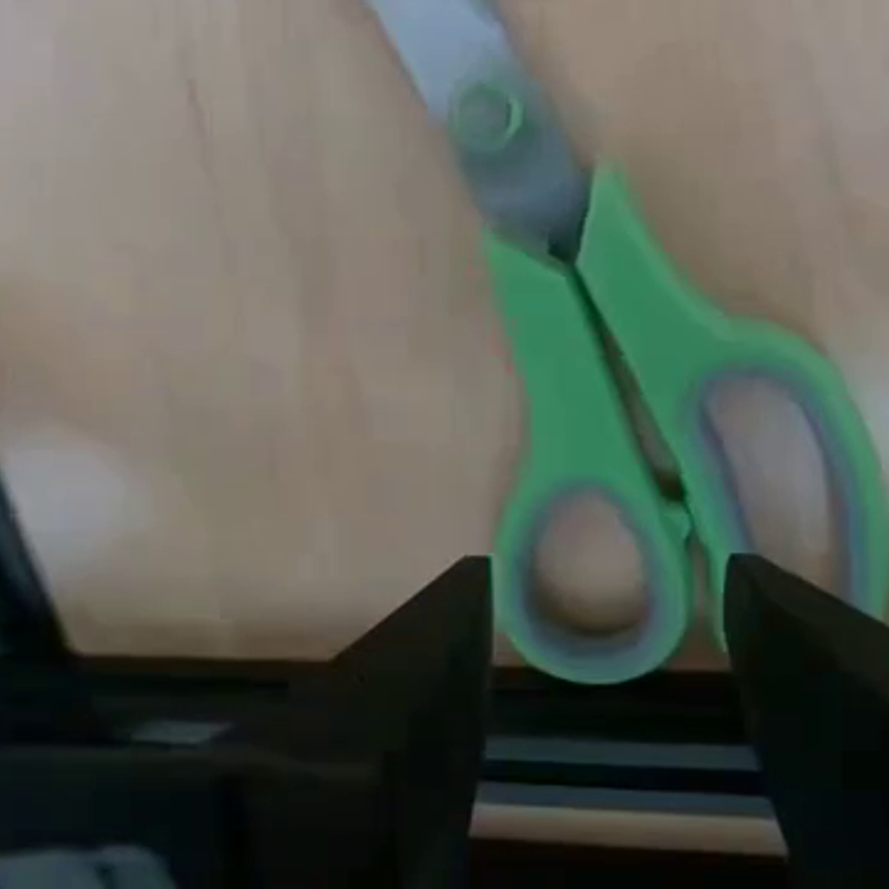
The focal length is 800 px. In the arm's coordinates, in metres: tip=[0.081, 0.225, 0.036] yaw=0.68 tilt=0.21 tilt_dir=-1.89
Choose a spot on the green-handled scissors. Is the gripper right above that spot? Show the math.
Green-handled scissors: pixel (564, 408)
Going straight down, the gripper lands at: (626, 459)
Error right in the image ≈ -0.011 m
Error up in the image ≈ 0.009 m
Image right, in the arm's axes = (cos(yaw), sin(yaw)) = (cos(0.68), sin(0.68)) = (0.778, 0.629)
Image up, in the arm's axes = (-sin(yaw), cos(yaw)) = (-0.629, 0.778)
Move = error right * image right + error up * image up = -0.011 * (0.778, 0.629) + 0.009 * (-0.629, 0.778) = (-0.014, 0.000) m
Goal = tip + move = (0.081, 0.225) + (-0.014, 0.000) = (0.067, 0.225) m
Distance to move = sqrt((-0.014)^2 + 0.000^2) = 0.014 m
Lined up (within 0.02 m)? 0.014 < 0.02, so yes
